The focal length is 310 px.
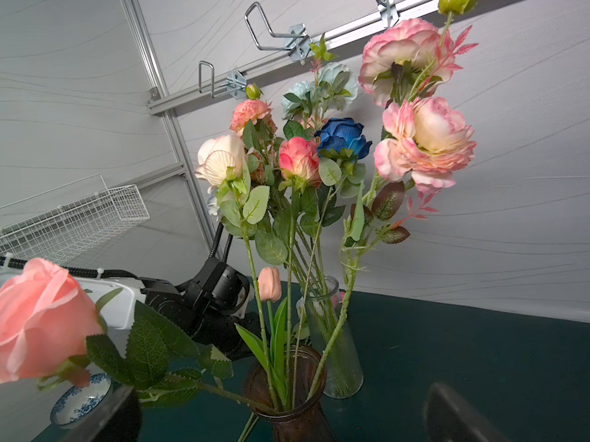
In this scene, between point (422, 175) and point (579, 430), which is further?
point (579, 430)

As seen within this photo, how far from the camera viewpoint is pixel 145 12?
0.924m

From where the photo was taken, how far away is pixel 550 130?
537mm

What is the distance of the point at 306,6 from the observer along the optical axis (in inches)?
26.33

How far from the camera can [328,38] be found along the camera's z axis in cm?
62.1

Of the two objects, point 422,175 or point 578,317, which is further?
point 578,317

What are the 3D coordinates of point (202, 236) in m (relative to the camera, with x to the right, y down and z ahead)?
(-0.338, 0.054, 1.092)

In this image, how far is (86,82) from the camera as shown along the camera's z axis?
32.28 inches

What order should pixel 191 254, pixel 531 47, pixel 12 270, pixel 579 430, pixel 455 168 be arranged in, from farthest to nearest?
pixel 191 254 → pixel 531 47 → pixel 579 430 → pixel 12 270 → pixel 455 168

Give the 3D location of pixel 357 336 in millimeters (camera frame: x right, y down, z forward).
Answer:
(141, 247, 696)

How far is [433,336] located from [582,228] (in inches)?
12.28

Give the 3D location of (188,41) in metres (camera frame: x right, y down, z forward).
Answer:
(-0.308, -0.479, 0.876)

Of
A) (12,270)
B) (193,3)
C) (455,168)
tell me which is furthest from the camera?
(193,3)

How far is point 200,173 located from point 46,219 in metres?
0.583

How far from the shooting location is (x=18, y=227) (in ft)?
2.180

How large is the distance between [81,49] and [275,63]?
56.3 cm

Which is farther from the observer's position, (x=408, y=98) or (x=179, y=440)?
(x=179, y=440)

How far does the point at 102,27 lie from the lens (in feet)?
2.826

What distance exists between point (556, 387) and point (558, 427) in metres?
0.072

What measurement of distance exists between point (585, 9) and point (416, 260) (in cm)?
47.7

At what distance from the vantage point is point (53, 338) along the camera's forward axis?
147 mm

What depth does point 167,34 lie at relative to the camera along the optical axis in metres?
0.909

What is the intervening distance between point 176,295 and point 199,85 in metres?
0.625
